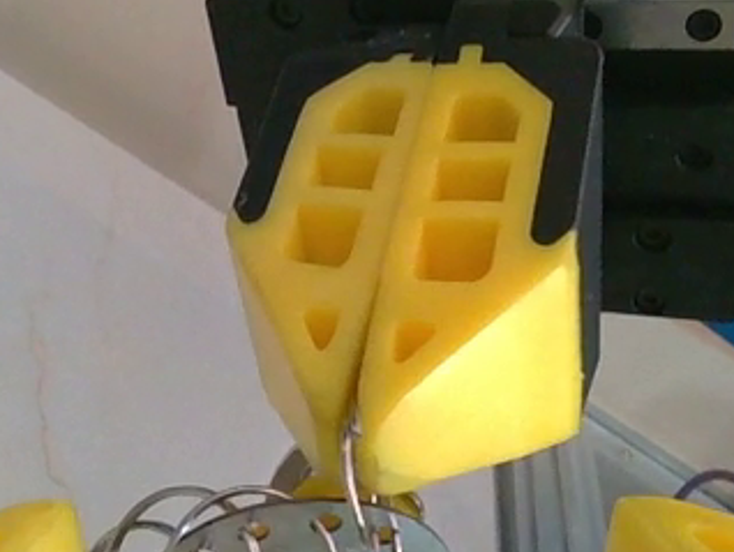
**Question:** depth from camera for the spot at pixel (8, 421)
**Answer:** 44 centimeters

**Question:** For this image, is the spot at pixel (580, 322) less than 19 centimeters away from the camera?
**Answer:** Yes

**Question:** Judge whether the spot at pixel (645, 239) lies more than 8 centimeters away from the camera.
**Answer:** Yes

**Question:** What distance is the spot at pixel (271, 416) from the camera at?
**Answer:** 56 centimeters

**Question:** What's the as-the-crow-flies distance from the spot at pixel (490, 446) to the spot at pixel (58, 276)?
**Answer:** 45 centimeters

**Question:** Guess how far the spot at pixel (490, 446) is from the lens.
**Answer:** 12 centimeters

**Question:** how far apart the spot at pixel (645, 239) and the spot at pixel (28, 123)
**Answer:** 51 centimeters

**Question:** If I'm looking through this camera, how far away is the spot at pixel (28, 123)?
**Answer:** 60 centimeters

